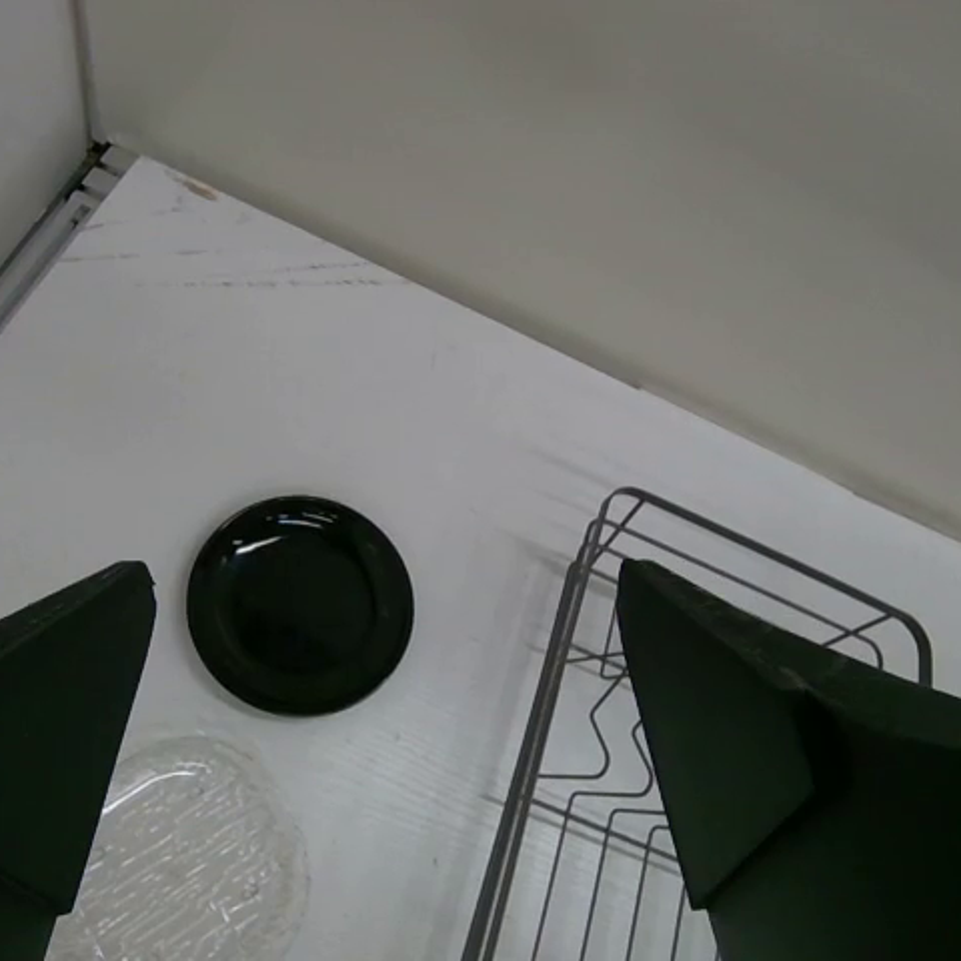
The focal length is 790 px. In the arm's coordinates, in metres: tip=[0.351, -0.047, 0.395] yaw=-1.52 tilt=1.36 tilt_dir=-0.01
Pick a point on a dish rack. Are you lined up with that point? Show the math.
Dish rack: pixel (579, 885)
Going straight down, the gripper lands at: (226, 787)
Error right in the image ≈ 0.231 m
Error up in the image ≈ -0.056 m
Image right, in the arm's axes = (cos(yaw), sin(yaw)) = (cos(-1.52), sin(-1.52)) = (0.051, -0.999)
Image up, in the arm's axes = (-sin(yaw), cos(yaw)) = (0.999, 0.051)
Move = error right * image right + error up * image up = 0.231 * (0.051, -0.999) + (-0.056) * (0.999, 0.051) = (-0.044, -0.234) m
New position = tip + move = (0.351, -0.047) + (-0.044, -0.234) = (0.307, -0.281) m
Length of the move = sqrt((-0.044)^2 + (-0.234)^2) = 0.238 m
Lined up (within 0.02 m)? 0.238 >= 0.02, so no
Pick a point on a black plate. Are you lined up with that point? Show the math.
Black plate: pixel (299, 595)
Going straight down, the gripper lands at: (226, 787)
Error right in the image ≈ 0.036 m
Error up in the image ≈ 0.121 m
Image right, in the arm's axes = (cos(yaw), sin(yaw)) = (cos(-1.52), sin(-1.52)) = (0.051, -0.999)
Image up, in the arm's axes = (-sin(yaw), cos(yaw)) = (0.999, 0.051)
Move = error right * image right + error up * image up = 0.036 * (0.051, -0.999) + 0.121 * (0.999, 0.051) = (0.123, -0.030) m
New position = tip + move = (0.351, -0.047) + (0.123, -0.030) = (0.474, -0.077) m
Length of the move = sqrt(0.123^2 + (-0.030)^2) = 0.127 m
Lined up (within 0.02 m)? 0.127 >= 0.02, so no
